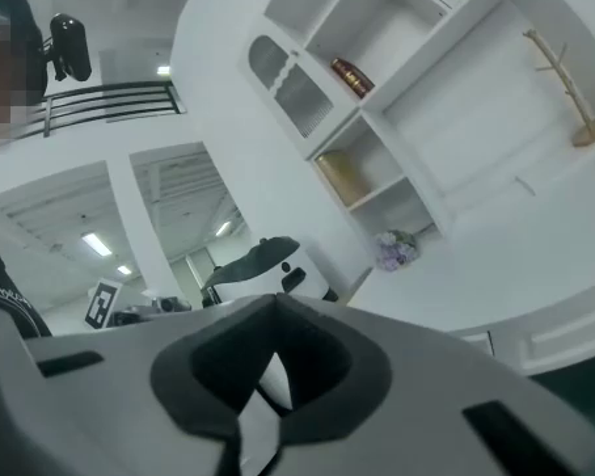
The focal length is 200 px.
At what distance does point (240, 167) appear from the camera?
1530mm

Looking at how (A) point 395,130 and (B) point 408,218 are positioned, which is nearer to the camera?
(A) point 395,130

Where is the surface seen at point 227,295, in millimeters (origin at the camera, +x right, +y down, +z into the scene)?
(-336, 291, 938)

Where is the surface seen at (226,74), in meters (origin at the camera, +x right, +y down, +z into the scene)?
(-0.541, -1.260, 1.141)

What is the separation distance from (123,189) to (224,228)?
4.467m

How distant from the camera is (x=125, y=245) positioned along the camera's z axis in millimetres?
3182

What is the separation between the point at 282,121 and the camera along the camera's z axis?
2.389 feet

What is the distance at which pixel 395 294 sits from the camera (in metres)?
0.516

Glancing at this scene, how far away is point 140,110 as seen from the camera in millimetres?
1558

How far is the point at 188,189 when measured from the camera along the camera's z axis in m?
2.892

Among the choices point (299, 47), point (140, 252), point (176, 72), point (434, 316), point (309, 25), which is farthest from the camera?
point (176, 72)

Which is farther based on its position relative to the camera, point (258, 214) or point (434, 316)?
point (258, 214)

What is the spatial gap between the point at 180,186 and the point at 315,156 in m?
2.746

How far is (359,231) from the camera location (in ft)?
2.456

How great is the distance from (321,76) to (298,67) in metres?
0.117

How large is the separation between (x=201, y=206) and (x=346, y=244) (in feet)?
11.642

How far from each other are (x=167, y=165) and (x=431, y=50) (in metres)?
2.689

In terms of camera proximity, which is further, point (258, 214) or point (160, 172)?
point (160, 172)

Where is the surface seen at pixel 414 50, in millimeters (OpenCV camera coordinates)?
(339, -480, 349)

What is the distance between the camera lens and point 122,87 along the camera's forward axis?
1.476m

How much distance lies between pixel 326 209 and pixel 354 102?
26.21 inches

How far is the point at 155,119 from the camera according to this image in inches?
58.74

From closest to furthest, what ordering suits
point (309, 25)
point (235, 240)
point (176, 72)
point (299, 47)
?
point (299, 47) < point (309, 25) < point (176, 72) < point (235, 240)
